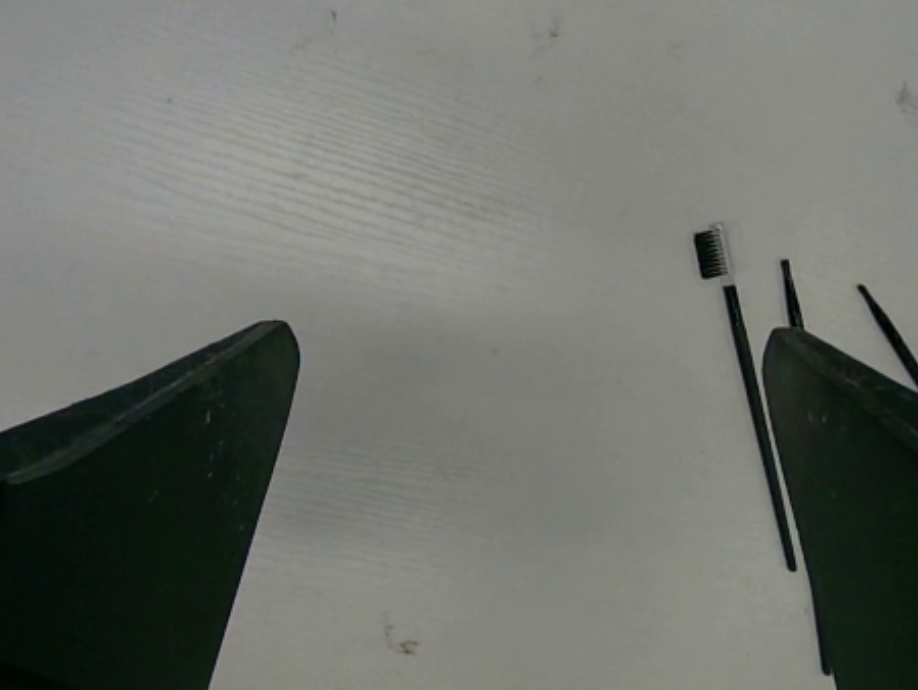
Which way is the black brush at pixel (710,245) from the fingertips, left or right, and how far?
Right: 3.0 inches
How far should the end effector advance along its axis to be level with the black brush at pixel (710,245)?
About 6.2 inches
